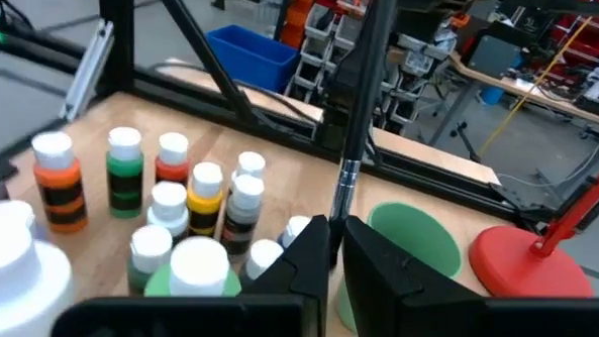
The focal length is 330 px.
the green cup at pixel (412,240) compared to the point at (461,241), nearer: the green cup at pixel (412,240)
